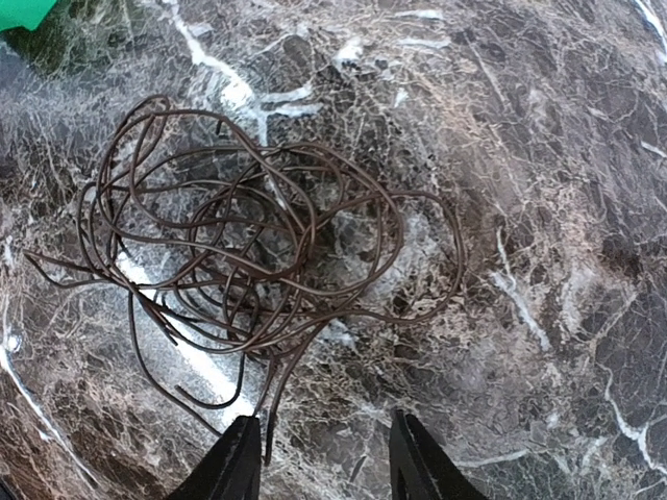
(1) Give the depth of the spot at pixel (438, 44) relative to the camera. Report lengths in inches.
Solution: The distance from the camera to the spot at pixel (438, 44) is 5.4 in.
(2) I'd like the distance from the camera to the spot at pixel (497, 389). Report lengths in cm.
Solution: The spot at pixel (497, 389) lies at roughly 13.8 cm from the camera.
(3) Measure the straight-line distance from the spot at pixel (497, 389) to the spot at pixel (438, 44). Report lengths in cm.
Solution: The distance of the spot at pixel (497, 389) from the spot at pixel (438, 44) is about 15.7 cm.
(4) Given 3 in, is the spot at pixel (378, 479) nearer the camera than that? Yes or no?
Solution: No.
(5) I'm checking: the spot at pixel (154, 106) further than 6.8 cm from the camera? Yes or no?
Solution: Yes.
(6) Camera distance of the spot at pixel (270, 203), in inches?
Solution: The spot at pixel (270, 203) lies at roughly 5.6 in from the camera.
